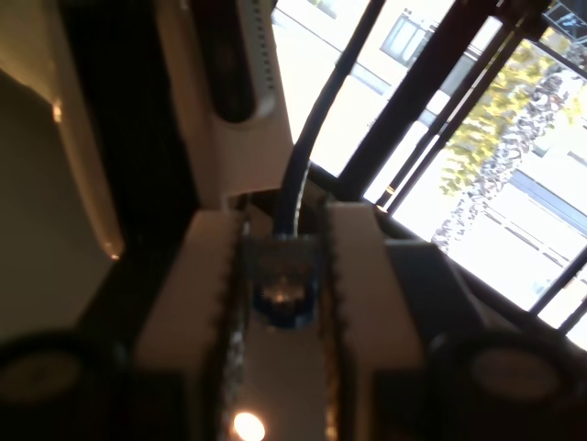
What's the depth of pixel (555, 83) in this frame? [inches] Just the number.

114.2

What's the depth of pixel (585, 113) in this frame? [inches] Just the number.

117.3

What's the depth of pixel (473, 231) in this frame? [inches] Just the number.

125.9

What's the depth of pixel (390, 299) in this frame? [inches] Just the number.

3.4

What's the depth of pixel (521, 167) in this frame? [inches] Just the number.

122.5

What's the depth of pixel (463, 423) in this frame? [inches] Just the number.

2.4

